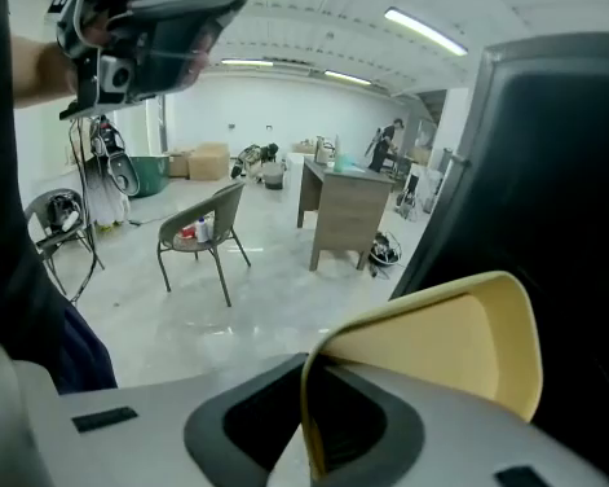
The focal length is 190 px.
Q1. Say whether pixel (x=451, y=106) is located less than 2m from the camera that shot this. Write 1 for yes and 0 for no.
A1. 0

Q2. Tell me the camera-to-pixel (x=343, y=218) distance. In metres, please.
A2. 1.29m

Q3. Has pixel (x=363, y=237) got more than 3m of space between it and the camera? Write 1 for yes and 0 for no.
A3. 0

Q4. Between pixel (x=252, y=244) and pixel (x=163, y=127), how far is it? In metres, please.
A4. 4.41m

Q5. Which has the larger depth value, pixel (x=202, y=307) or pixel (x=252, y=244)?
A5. pixel (x=252, y=244)

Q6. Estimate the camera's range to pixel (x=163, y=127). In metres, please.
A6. 3.74m

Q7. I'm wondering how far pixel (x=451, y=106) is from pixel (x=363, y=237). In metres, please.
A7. 4.06m

